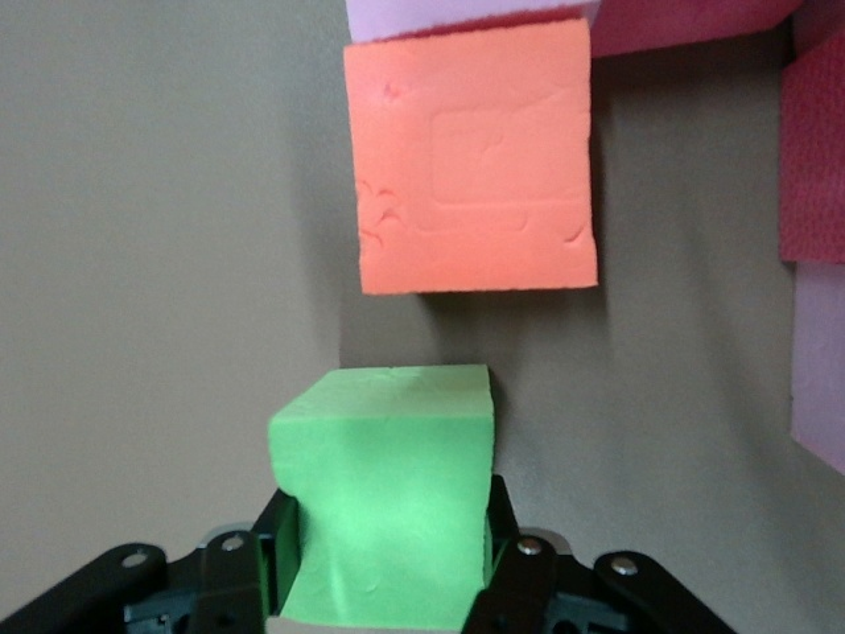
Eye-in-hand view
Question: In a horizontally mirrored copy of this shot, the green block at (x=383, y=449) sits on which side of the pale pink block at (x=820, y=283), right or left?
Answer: right

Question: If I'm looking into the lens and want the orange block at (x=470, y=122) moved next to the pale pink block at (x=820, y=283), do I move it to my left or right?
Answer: left

